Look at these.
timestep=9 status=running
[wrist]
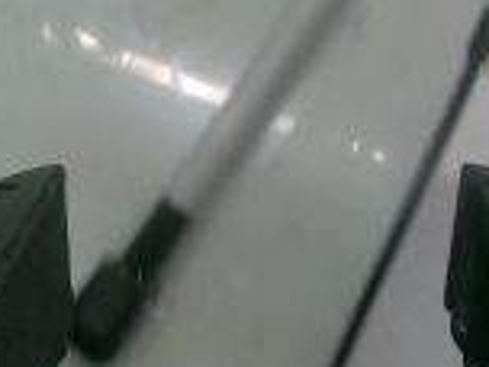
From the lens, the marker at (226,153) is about 18.2 cm away.
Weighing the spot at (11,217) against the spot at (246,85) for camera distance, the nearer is the spot at (11,217).
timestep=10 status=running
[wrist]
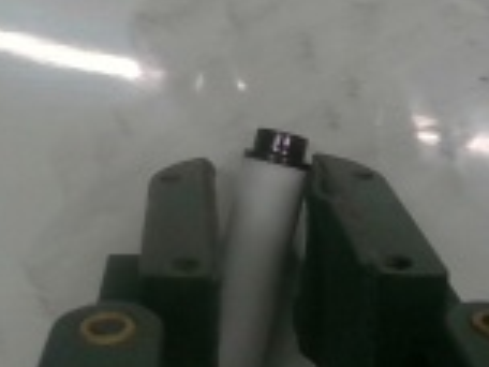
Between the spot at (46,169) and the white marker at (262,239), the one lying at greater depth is the spot at (46,169).
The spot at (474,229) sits 11.1 cm from the camera.
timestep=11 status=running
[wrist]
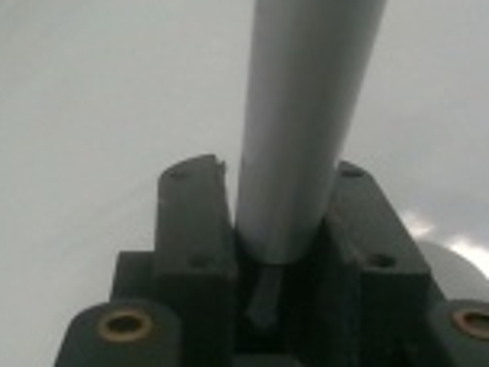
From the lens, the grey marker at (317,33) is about 6.2 cm away.
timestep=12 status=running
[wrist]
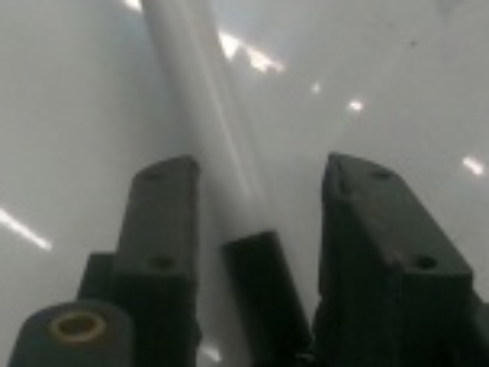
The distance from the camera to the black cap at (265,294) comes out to 9.4 cm.
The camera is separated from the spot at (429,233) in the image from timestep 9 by 29.4 cm.
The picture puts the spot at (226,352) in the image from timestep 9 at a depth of 17.6 cm.
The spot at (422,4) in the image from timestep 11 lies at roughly 13.0 cm from the camera.
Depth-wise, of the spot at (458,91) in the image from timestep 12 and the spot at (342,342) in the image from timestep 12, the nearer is the spot at (342,342) in the image from timestep 12.
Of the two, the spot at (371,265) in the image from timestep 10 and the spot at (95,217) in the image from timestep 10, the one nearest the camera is the spot at (371,265) in the image from timestep 10.
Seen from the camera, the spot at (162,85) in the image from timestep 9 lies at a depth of 18.8 cm.
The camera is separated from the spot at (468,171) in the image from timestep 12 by 11.8 cm.
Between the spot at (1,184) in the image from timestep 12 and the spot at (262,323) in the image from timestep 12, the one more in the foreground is the spot at (262,323) in the image from timestep 12.
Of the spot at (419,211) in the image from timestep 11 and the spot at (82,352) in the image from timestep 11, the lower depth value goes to the spot at (82,352) in the image from timestep 11.
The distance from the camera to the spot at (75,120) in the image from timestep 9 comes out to 19.2 cm.
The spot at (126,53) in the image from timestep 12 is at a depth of 12.7 cm.
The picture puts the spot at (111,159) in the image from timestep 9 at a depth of 18.9 cm.
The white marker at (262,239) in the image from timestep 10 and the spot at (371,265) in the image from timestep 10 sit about 2.0 cm from each other.
